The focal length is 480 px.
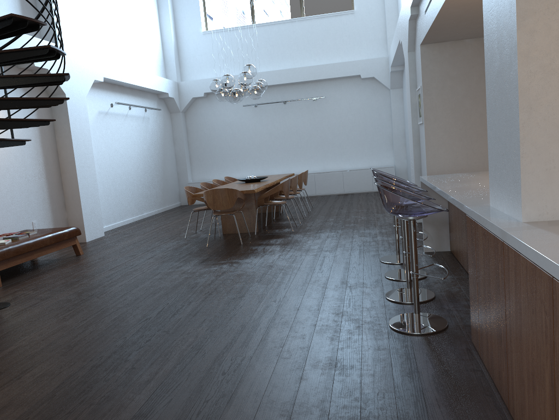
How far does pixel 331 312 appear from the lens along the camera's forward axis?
3.79 m

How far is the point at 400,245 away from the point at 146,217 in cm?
717

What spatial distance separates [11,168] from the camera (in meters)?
7.22

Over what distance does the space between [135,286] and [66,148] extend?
425cm

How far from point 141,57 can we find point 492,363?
11180 mm

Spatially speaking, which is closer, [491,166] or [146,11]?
[491,166]

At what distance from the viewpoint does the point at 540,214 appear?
224 centimetres

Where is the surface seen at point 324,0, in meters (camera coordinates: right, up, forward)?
(1.19, 5.53, 12.80)

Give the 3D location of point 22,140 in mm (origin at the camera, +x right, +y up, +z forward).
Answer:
(-2887, 775, 5431)

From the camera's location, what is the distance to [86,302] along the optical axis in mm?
4691

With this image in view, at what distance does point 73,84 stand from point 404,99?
24.4ft

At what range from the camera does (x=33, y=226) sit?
7592mm

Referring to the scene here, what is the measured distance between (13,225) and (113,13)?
18.4 feet

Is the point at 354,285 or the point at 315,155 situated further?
the point at 315,155

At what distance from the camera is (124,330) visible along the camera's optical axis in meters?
3.82

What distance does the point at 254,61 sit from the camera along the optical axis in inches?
511

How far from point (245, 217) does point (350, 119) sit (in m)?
5.98

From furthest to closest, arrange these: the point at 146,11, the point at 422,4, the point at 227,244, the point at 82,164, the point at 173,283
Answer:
the point at 146,11 → the point at 82,164 → the point at 227,244 → the point at 422,4 → the point at 173,283

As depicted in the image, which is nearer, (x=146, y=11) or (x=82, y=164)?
(x=82, y=164)

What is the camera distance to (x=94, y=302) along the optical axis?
4.69 metres

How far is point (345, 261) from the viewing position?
542cm

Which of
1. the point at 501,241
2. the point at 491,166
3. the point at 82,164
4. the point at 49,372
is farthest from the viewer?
the point at 82,164

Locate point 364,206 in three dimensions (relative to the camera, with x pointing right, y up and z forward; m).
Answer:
(1.74, 0.07, 9.86)
